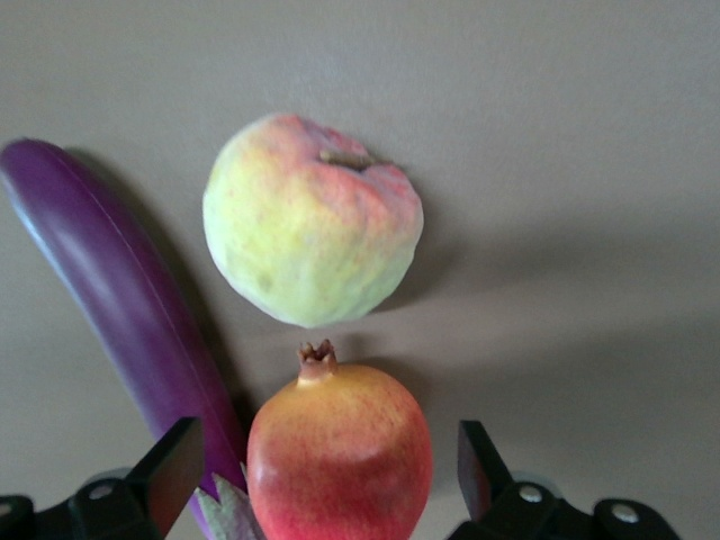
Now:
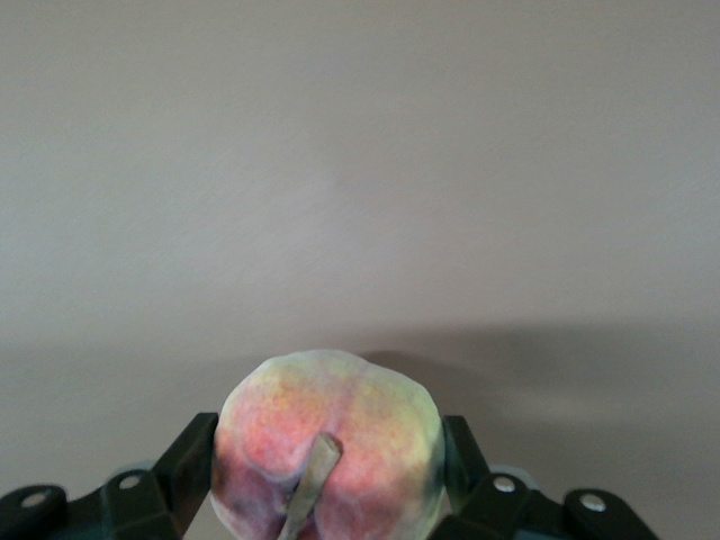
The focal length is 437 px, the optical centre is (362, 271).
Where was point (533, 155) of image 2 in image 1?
out of view
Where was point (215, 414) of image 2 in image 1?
on the gripper
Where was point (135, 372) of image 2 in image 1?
[195, 223]
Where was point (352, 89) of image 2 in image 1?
out of view
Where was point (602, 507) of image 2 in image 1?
on the gripper
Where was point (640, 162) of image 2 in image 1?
out of view
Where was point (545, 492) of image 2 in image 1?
on the gripper
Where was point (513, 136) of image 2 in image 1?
out of view
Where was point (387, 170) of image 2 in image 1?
out of view
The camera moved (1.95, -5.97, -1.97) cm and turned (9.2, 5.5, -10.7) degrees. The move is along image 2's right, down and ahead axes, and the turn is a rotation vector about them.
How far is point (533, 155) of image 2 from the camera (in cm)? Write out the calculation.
In image 1: out of view, so can't triangulate
Estimated depth ≈ 21.1 cm
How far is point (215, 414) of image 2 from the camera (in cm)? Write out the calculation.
In image 1: it moves with the camera, so can't triangulate
Estimated depth ≈ 15.1 cm
